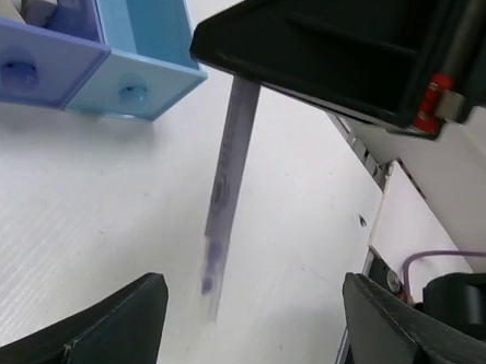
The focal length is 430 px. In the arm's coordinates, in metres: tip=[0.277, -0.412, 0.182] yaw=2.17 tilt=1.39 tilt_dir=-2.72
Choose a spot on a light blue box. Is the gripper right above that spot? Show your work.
Light blue box: pixel (149, 72)
Going straight down, the gripper lands at: (70, 346)
Error right in the image ≈ -0.006 m (measured parallel to the ground, though from here the point appears right of the landing spot)
Error up in the image ≈ 0.166 m
Image right, in the arm's axes = (cos(yaw), sin(yaw)) = (cos(2.17), sin(2.17)) = (-0.564, 0.826)
Image up, in the arm's axes = (-sin(yaw), cos(yaw)) = (-0.826, -0.564)
Move = error right × image right + error up × image up = -0.006 × (-0.564, 0.826) + 0.166 × (-0.826, -0.564) = (-0.134, -0.099) m
Target = tip + move = (0.277, -0.412) + (-0.134, -0.099) = (0.143, -0.511) m
Length of the move = √((-0.134)² + (-0.099)²) = 0.167 m
Lined up (within 0.02 m)? 0.167 ≥ 0.02, so no
